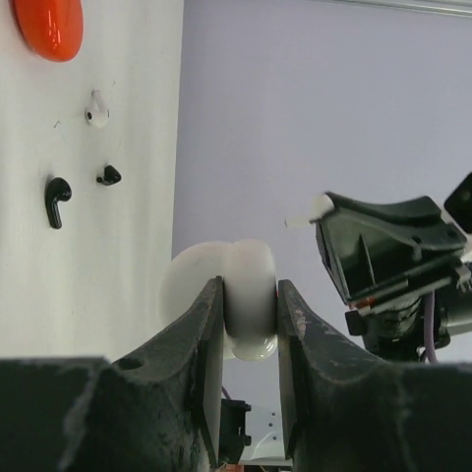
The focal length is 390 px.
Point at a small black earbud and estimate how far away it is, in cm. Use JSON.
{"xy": [57, 191], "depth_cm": 23.4}
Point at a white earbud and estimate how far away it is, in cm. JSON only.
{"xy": [96, 115], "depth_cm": 28.9}
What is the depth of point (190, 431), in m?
0.068
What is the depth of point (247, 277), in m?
0.138
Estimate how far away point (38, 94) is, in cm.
21.6
